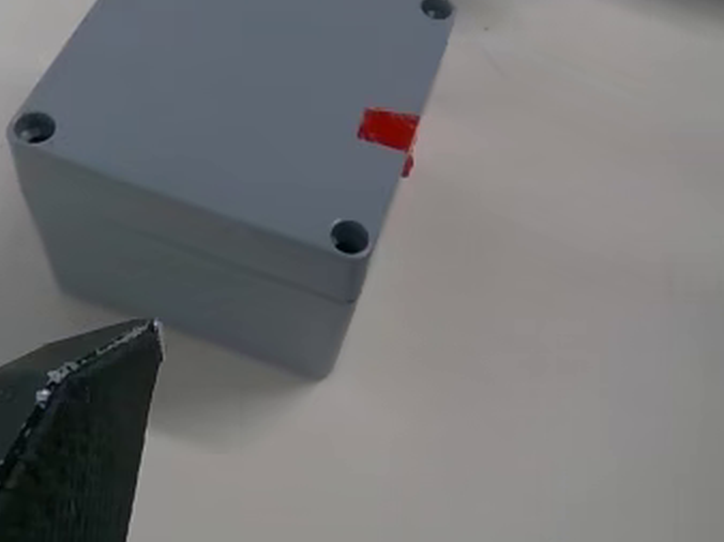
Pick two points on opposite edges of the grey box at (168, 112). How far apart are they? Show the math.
Actual size ≈ 7.1 cm
Edges: (47, 70), (393, 190)
Size in pixels = √((393 - 47)² + (190 - 70)²) = 366 px
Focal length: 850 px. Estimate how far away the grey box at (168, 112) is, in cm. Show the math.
Distance from the camera = focal length × actual size / size in pixels = 850 × 7.1 / 366 = 16.5 cm
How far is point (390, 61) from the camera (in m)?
0.180
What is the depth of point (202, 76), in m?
0.169
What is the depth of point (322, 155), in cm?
16.4
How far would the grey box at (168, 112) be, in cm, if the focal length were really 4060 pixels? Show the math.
Distance from the camera = focal length × actual size / size in pixels = 4060 × 7.1 / 366 = 78.8 cm
